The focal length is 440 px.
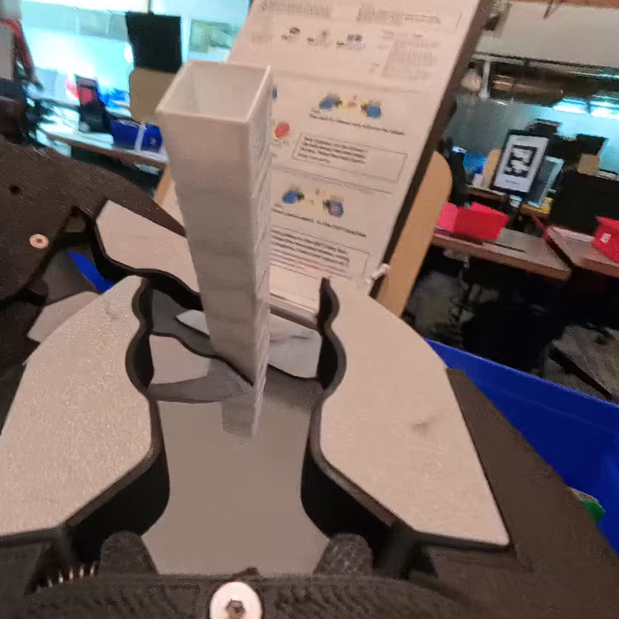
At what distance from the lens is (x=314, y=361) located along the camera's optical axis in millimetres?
599

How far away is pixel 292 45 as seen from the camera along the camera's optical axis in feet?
1.869

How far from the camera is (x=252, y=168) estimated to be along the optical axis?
0.313 feet

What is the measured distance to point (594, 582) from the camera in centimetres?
6.4

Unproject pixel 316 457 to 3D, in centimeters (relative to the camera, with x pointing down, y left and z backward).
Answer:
(2.5, 0.0, -7.4)

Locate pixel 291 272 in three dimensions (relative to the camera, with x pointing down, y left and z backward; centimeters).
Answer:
(-4.3, 2.9, -50.3)

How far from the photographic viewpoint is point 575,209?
2.602 m

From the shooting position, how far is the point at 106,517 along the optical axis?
6.2cm

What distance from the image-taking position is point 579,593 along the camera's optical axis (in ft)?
0.206

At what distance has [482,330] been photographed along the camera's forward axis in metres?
2.158

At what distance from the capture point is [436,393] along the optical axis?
0.091 meters

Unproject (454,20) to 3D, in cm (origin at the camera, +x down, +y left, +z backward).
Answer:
(-34.4, -16.2, -55.7)
